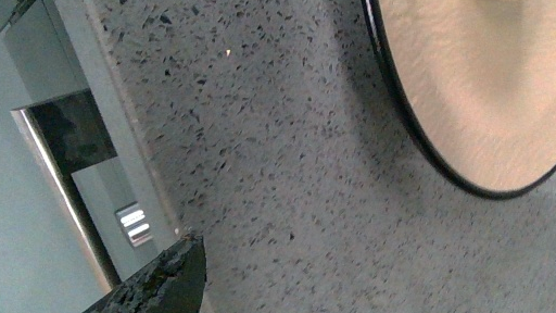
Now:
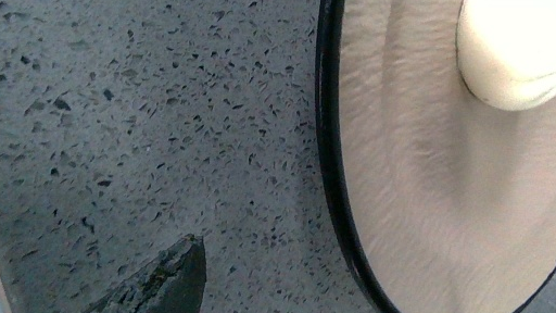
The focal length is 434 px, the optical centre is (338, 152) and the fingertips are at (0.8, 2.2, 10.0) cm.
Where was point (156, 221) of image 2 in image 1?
[241, 113]
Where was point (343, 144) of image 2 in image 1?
[382, 11]
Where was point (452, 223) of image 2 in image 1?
[476, 103]
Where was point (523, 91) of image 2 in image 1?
out of view
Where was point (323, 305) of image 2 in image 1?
[377, 191]
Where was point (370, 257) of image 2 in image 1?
[414, 107]
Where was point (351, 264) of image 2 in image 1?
[398, 120]
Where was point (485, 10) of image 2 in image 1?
out of view
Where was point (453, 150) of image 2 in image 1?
[468, 41]
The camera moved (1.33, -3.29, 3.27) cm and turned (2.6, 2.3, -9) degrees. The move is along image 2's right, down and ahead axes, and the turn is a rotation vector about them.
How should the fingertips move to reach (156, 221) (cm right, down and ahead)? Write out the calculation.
In image 1: (241, 113)
Lens distortion: small
Without the rotation = (241, 113) rotated by (-2.6, -2.3, 9) degrees = (229, 116)
Shift in y = 116 - 221 = -105 px
Pixels from centre = 116 - 152 = -36 px
Depth = (focal length * move down - pixels from centre * move ahead) / shift = (434 * (-3.29) - (-36) * 3.27) / (-105) = (-1427.86 - (-117.72)) / (-105) = -1310.14 / (-105) = 12.5 cm
Right of the camera = (x - centre x) * depth / focal length = (156 - 338) * 12.5 / 434 = -5.2 cm
Down from the camera = (y - centre y) * depth / focal length = (221 - 152) * 12.5 / 434 = 2.0 cm
From the fingertips = (right, down, depth) - fingertips = (-5.2, 2.0, 12.5) - (0.8, 2.2, 10.0) = (-6.0, -0.2, 2.5) cm
Would closing now pinch that exact spot? no
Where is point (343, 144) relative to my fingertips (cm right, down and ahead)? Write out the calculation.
In image 1: (382, 11)
Lens distortion: small
Without the rotation = (382, 11) rotated by (-2.6, -2.3, 9) degrees = (384, 40)
Shift in y = 40 - 144 = -104 px
Pixels from centre = 40 - 152 = -112 px
Depth = (focal length * move down - pixels from centre * move ahead) / shift = (434 * (-3.29) - (-112) * 3.27) / (-104) = (-1427.86 - (-366.24)) / (-104) = -1061.62 / (-104) = 10.2 cm
Right of the camera = (x - centre x) * depth / focal length = (343 - 338) * 10.2 / 434 = 0.1 cm
Down from the camera = (y - centre y) * depth / focal length = (144 - 152) * 10.2 / 434 = -0.2 cm
From the fingertips = (right, down, depth) - fingertips = (0.1, -0.2, 10.2) - (0.8, 2.2, 10.0) = (-0.7, -2.4, 0.2) cm
Would closing now pinch that exact spot? no
